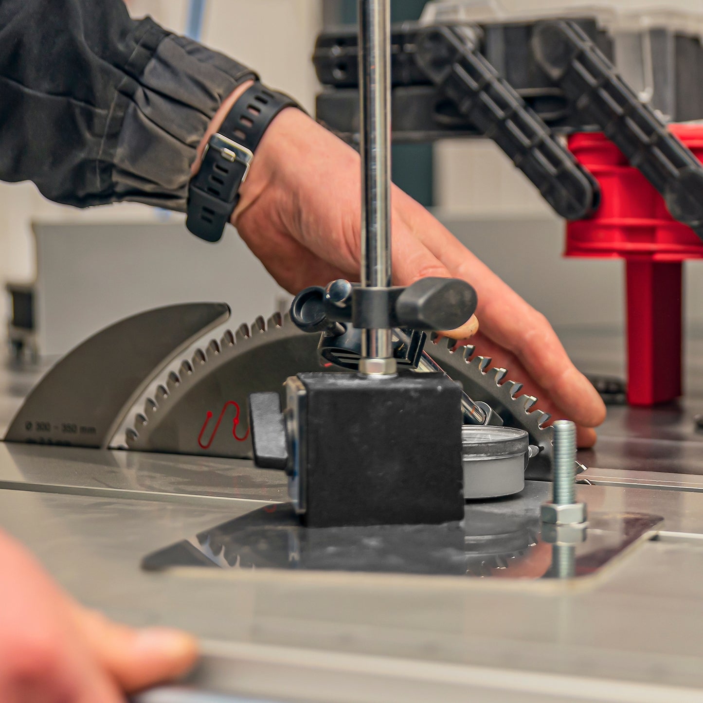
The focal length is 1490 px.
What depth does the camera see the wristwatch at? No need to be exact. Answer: 69 centimeters
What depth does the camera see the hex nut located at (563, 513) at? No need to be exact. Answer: 50 centimeters
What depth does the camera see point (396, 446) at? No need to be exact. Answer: 48 centimeters
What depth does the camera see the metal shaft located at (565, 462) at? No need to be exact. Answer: 49 centimeters
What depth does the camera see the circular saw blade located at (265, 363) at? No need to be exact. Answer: 61 centimeters
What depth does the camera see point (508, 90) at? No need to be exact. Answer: 78 centimeters
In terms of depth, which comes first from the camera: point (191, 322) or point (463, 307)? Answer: point (463, 307)
